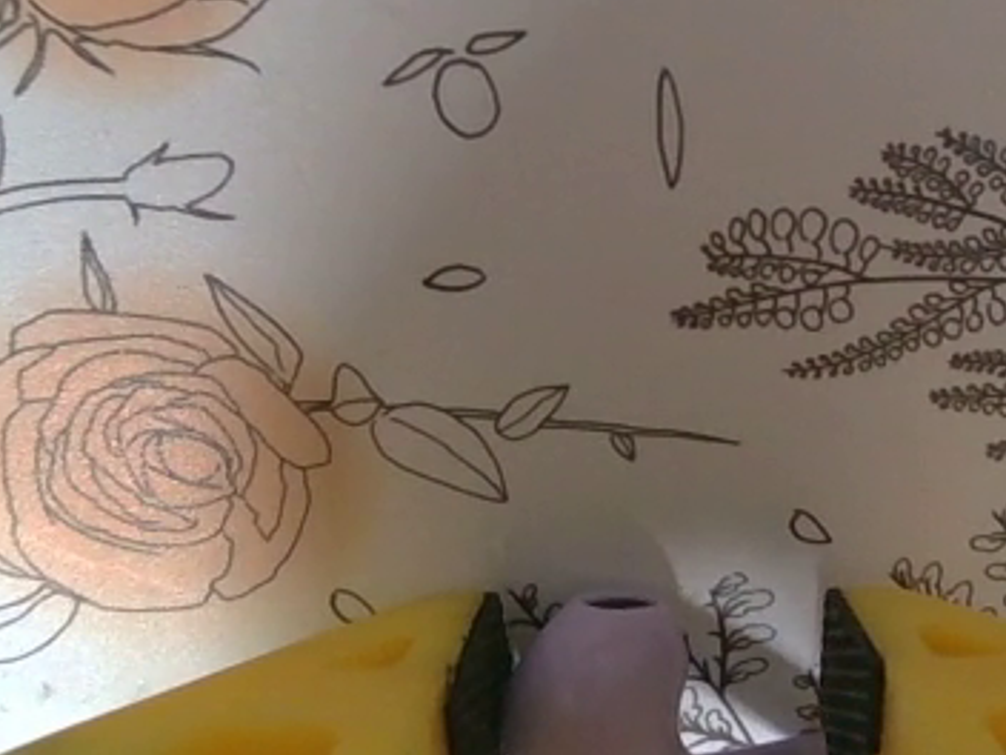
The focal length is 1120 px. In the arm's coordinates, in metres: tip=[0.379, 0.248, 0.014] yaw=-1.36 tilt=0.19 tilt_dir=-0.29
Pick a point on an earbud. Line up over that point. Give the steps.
Earbud: pixel (593, 702)
Spot straight below the gripper: (668, 642)
Offset right in the image ≈ -0.006 m
Offset up in the image ≈ -0.002 m
Image right, in the arm's axes = (cos(yaw), sin(yaw)) = (cos(-1.36), sin(-1.36)) = (0.209, -0.978)
Image up, in the arm's axes = (-sin(yaw), cos(yaw)) = (0.978, 0.209)
Move = offset right · image right + offset up · image up = -0.006 · (0.209, -0.978) + (-0.002) · (0.978, 0.209) = (-0.003, 0.005) m
New position = tip + move = (0.379, 0.248) + (-0.003, 0.005) = (0.376, 0.253) m
Distance to move = √((-0.003)² + 0.005²) = 0.006 m
Lined up already (within 0.02 m)? 0.006 < 0.02, so yes
